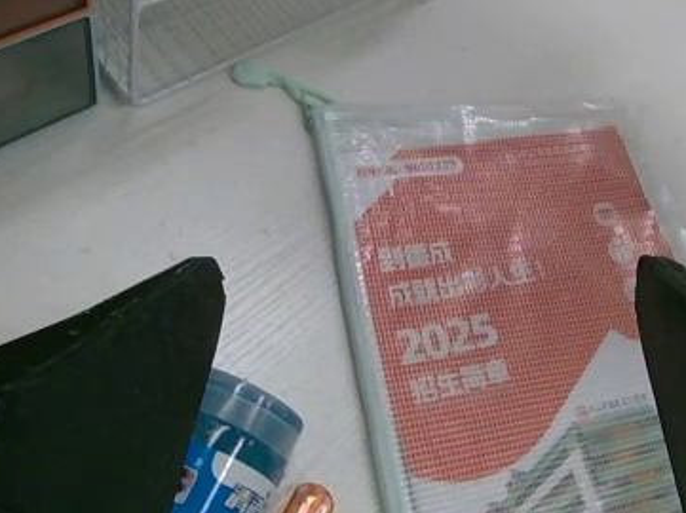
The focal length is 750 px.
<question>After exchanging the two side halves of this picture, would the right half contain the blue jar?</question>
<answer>yes</answer>
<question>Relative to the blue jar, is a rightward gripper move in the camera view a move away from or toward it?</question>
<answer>away from</answer>
